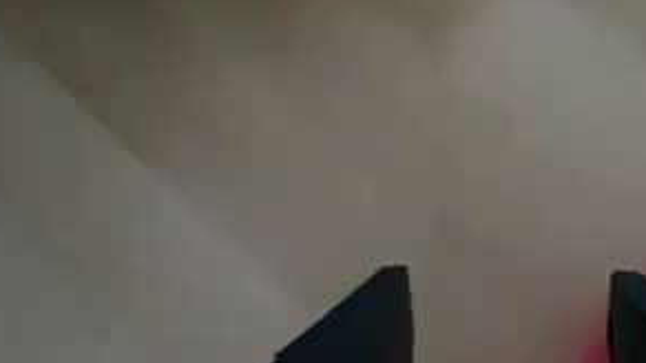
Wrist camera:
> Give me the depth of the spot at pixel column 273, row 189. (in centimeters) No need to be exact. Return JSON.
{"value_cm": 23}
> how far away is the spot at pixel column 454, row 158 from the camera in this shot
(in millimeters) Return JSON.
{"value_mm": 223}
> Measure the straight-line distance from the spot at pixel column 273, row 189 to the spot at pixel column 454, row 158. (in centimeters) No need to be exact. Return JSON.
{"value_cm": 6}
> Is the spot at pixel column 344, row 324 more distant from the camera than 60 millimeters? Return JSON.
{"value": true}
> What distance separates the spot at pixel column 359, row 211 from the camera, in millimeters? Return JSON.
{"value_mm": 224}
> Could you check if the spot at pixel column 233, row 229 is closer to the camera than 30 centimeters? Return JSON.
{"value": true}
